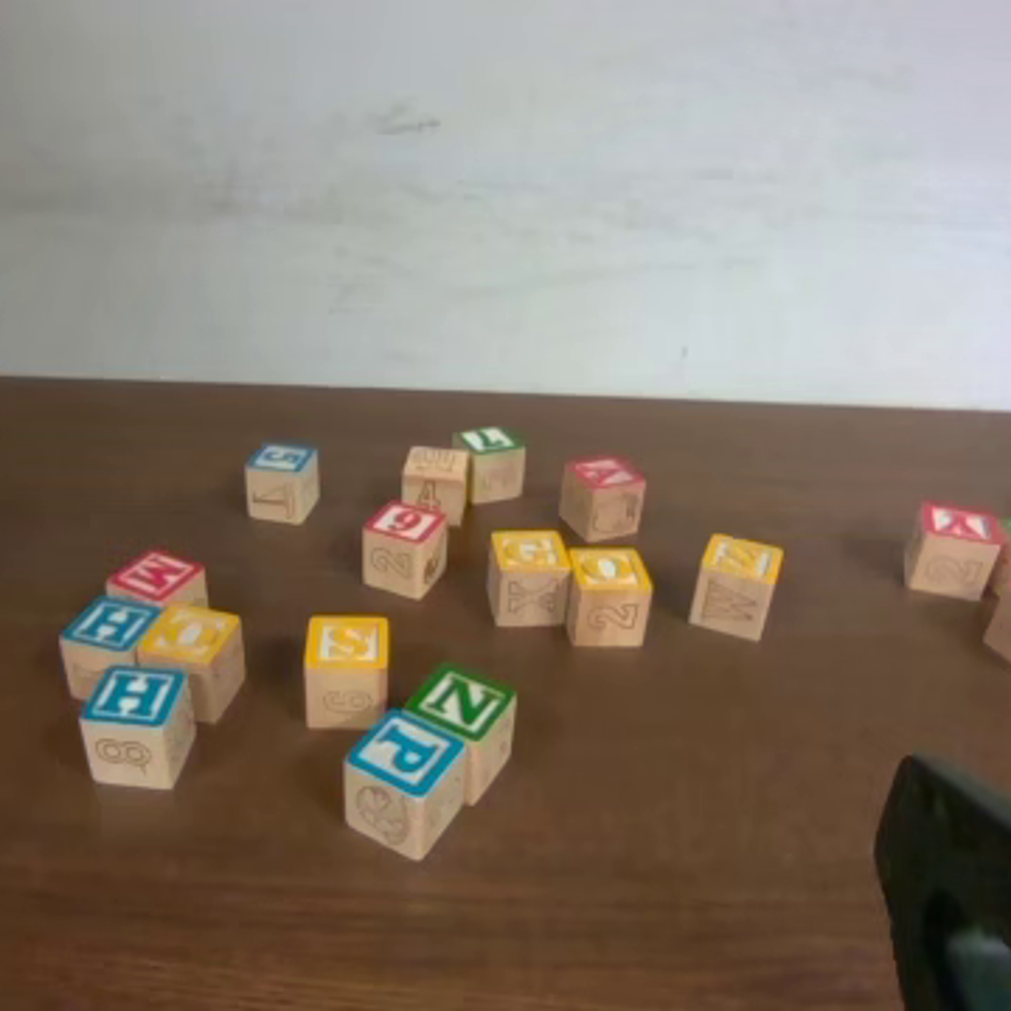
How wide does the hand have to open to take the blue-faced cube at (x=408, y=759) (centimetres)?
4.1cm.
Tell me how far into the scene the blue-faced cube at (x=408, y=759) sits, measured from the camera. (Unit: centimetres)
29.0cm.
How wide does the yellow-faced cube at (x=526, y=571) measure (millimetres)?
33mm.
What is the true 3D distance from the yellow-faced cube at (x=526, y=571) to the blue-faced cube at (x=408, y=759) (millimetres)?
119mm.
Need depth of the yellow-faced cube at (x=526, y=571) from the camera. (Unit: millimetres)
383mm.
